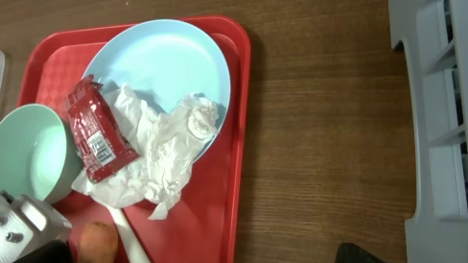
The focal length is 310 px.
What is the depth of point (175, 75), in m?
0.35
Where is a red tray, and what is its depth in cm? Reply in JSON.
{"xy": [188, 240], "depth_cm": 30.3}
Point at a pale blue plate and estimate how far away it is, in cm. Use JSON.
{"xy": [162, 58], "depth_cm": 35.8}
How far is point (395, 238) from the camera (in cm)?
25.1
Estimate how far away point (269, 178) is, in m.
0.29
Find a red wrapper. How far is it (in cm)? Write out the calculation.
Location: (106, 153)
Endpoints: (74, 138), (113, 118)
Size in the image = sqrt((113 - 74)^2 + (138 - 118)^2) = 44 px
Actual size: about 4.6 cm
Distance from the camera = focal length * actual size / size in the image = 310 * 4.6 / 44 = 32.4 cm
